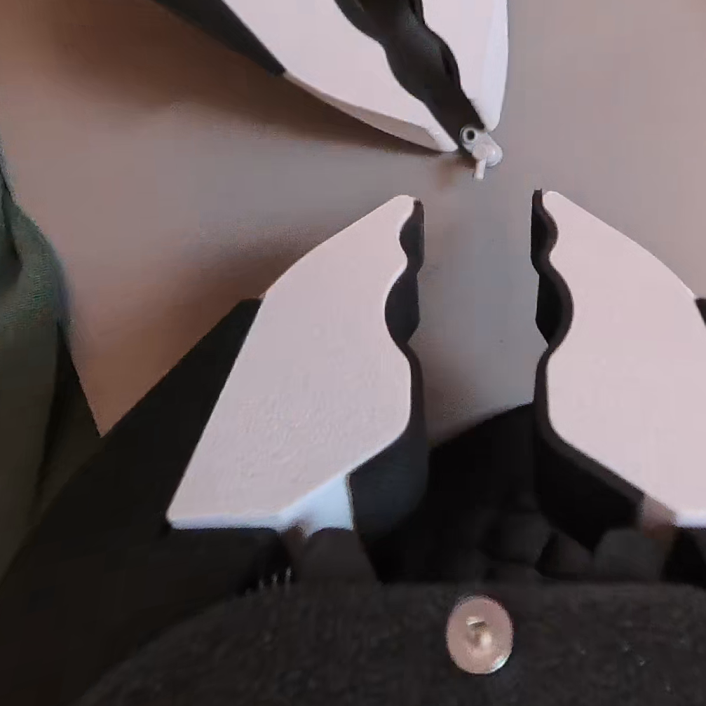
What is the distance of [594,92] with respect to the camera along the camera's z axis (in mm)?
152

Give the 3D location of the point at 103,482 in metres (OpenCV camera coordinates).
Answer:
(-0.027, 0.014, 0.079)

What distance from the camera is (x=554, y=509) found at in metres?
0.077

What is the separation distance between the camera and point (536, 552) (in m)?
0.171

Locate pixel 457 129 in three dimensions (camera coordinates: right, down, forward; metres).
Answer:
(0.034, -0.071, 0.167)

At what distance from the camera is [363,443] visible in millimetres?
76

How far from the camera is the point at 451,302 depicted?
18.5cm

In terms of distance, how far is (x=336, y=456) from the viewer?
0.245 feet

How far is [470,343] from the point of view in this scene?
0.609ft

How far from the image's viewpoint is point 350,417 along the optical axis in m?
0.079

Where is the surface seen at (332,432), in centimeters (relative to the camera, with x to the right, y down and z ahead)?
(-0.1, 0.9, 7.8)

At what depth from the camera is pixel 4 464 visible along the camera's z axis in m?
0.221
